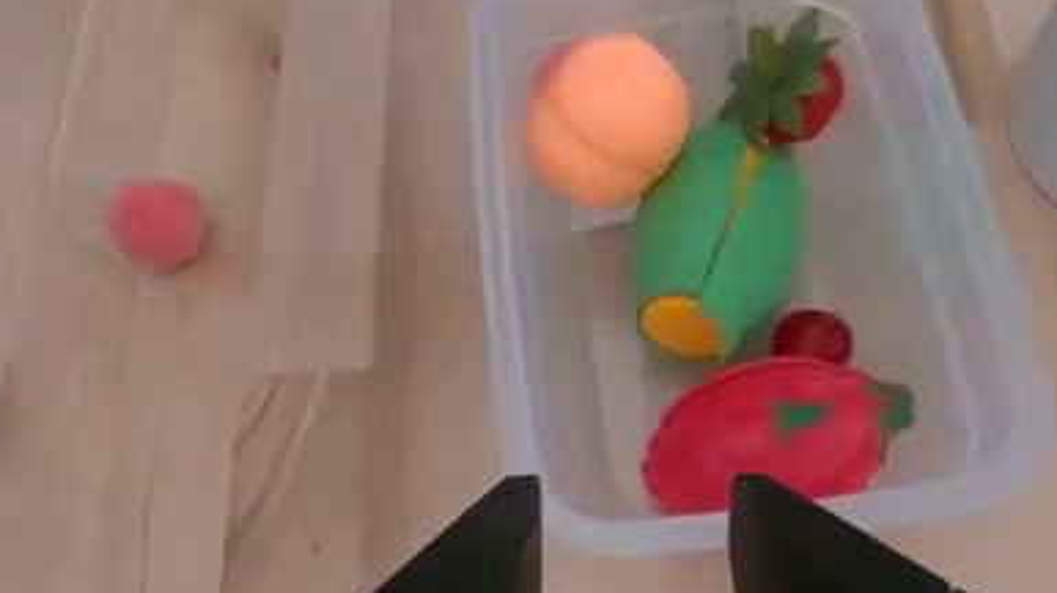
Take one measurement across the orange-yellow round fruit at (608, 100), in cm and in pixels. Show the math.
True size ≈ 4.9 cm
Opposite edges: (608, 34), (608, 207)
Apparent size = 207 - 34 = 173 px
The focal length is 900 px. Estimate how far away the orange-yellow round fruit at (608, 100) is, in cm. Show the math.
Distance from the camera = focal length · true size / apparent size = 900 · 4.9 / 173 = 25.5 cm
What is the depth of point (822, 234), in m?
0.302
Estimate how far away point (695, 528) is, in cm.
19.5
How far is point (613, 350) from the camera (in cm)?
29.8
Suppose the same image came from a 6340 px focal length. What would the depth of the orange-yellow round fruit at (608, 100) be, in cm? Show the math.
Distance from the camera = focal length · true size / apparent size = 6340 · 4.9 / 173 = 179.6 cm
